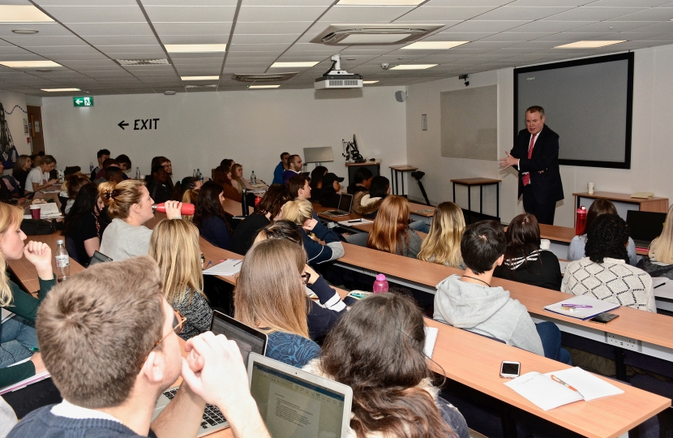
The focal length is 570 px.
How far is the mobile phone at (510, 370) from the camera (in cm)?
230.7
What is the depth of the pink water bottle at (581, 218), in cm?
535.2
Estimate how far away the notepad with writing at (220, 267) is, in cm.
429.7
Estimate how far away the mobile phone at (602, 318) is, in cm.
285.0
